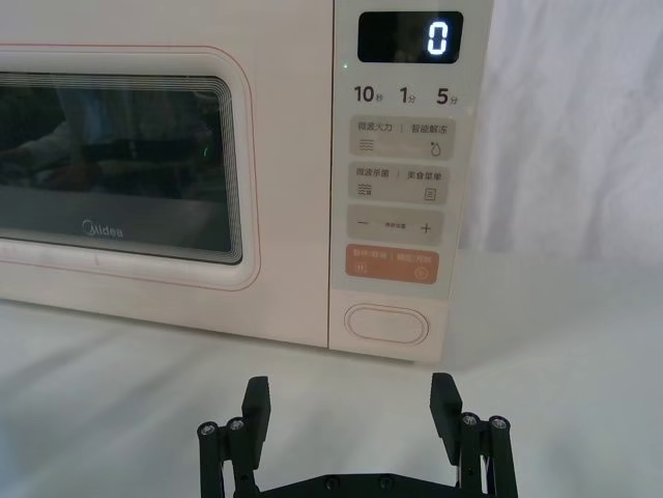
depth reading for the point at (378, 304): 0.27 metres
the point at (581, 249) distance from viewpoint: 0.54 metres
the point at (160, 177) distance from lens: 0.28 metres
distance from camera to the point at (251, 175): 0.26 metres
the point at (175, 176) distance from lens: 0.27 metres
farther target (the point at (613, 68), the point at (180, 218)): the point at (613, 68)
